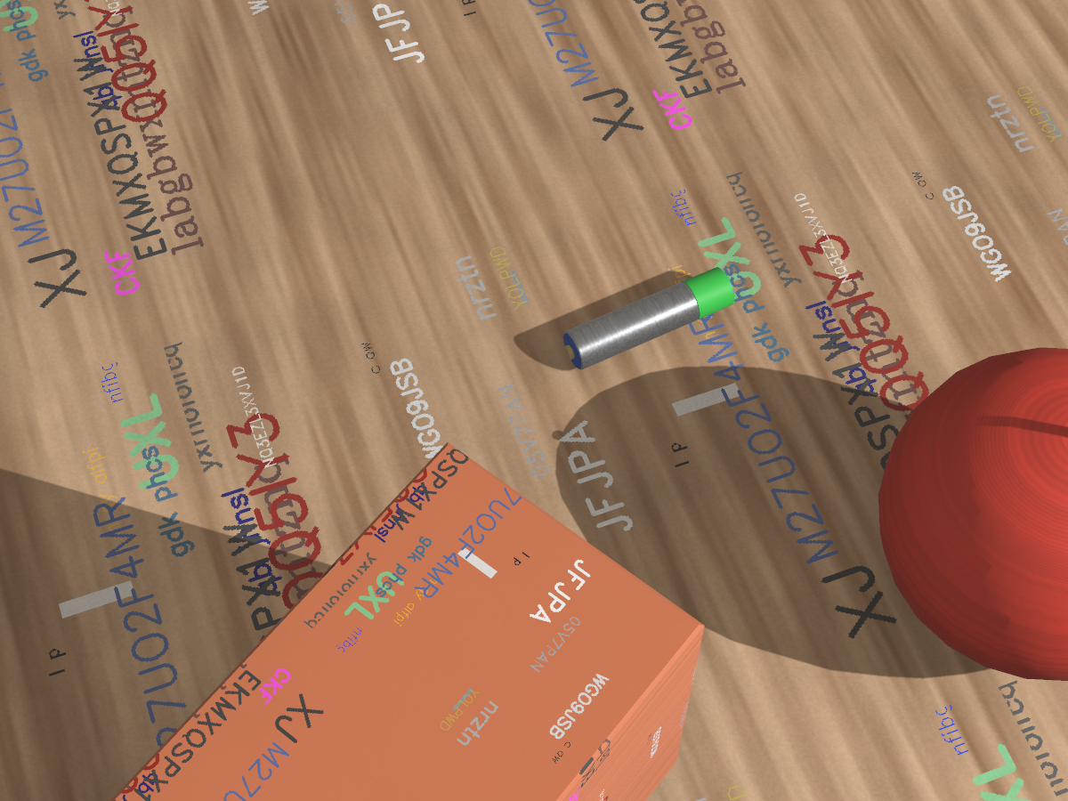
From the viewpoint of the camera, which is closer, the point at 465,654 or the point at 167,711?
the point at 465,654

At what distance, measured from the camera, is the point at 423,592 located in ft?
1.116

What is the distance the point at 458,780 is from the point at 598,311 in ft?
0.564

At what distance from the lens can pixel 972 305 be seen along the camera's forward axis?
466 mm

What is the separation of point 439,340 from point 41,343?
10.1cm

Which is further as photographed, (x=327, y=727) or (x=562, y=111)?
(x=562, y=111)

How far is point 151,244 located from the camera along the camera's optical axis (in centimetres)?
47.6

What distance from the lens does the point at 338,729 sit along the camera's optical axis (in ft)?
1.071

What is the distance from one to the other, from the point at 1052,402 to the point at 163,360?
217mm

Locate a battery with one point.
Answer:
(648, 318)

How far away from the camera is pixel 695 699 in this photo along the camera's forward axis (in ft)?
1.353

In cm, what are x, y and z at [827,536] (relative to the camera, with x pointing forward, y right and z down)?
(43.3, 7.0, 3.2)

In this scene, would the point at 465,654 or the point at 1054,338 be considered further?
the point at 1054,338

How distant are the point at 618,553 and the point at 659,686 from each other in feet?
0.320

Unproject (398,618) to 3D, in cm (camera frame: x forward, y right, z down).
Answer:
(33.7, -2.5, 4.1)

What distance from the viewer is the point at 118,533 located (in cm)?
43.3

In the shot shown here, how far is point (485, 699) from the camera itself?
329 mm

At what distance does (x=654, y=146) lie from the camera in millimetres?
492
